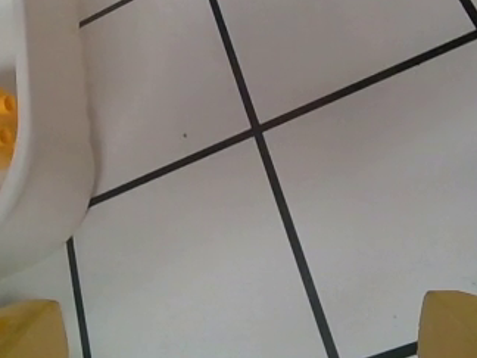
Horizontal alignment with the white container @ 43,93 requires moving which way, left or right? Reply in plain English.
From the hand's current position, the white container @ 43,93 is to the left.
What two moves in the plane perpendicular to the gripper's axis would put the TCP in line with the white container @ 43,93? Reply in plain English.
To line the gripper up with the white container @ 43,93 in its own frame, it should move 75 mm to the left and 24 mm down.
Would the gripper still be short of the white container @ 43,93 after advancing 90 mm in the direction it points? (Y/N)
Y.
